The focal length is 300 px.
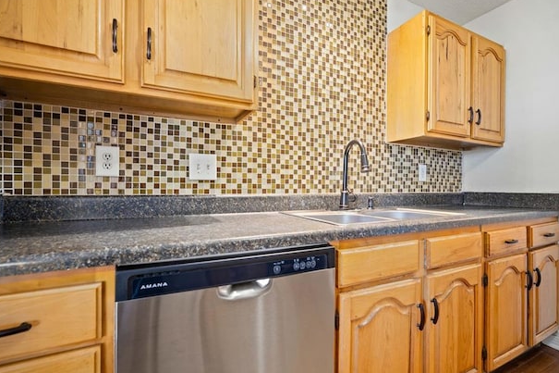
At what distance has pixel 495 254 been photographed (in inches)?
58.7

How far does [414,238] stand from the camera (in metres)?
1.22

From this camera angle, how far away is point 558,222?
74.3 inches

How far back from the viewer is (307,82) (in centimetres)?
171

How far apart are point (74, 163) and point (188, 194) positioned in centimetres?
46

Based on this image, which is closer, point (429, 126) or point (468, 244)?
point (468, 244)

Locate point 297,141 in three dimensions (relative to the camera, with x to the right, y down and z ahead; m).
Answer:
(0.10, -0.25, 1.68)

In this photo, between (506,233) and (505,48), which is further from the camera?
(505,48)

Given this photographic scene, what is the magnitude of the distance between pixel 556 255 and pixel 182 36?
2.43 m

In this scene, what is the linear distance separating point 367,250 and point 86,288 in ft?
2.78

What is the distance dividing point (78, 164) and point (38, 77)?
0.40m

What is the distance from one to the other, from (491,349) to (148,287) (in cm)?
167

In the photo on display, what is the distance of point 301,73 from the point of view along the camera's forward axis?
1.69 meters

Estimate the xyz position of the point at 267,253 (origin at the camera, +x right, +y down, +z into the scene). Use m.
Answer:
(-0.04, 0.20, 0.89)

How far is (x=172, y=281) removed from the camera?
2.49 ft

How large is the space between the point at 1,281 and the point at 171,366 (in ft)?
1.36

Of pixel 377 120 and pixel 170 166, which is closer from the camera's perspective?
pixel 170 166

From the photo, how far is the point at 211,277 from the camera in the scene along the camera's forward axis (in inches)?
31.6

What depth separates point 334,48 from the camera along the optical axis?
181 cm

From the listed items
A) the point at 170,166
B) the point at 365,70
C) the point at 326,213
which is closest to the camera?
the point at 170,166

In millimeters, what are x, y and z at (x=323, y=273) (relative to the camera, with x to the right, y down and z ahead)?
(144, 283, 975)

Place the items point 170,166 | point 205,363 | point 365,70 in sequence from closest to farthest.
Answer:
1. point 205,363
2. point 170,166
3. point 365,70

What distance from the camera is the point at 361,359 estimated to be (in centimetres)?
107
